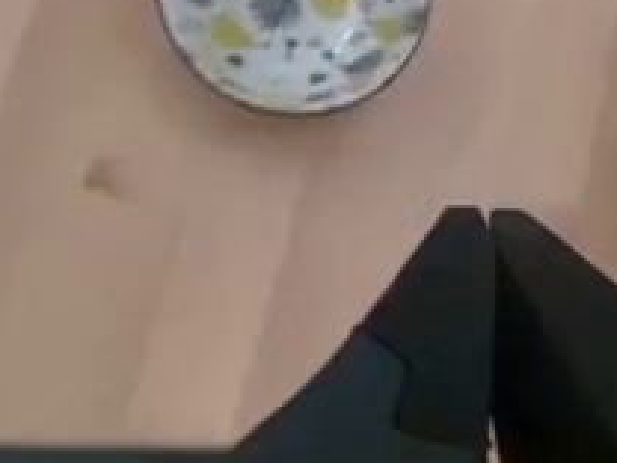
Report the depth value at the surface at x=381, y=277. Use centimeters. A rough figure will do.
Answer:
47 centimeters
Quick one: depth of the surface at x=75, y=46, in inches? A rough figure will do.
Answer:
18 inches
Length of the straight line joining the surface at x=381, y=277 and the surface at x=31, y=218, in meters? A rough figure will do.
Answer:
0.16 meters
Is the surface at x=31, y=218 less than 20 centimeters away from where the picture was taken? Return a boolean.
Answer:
false
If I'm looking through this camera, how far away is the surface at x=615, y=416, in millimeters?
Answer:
64 millimeters
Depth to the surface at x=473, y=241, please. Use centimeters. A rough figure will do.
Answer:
9 centimeters
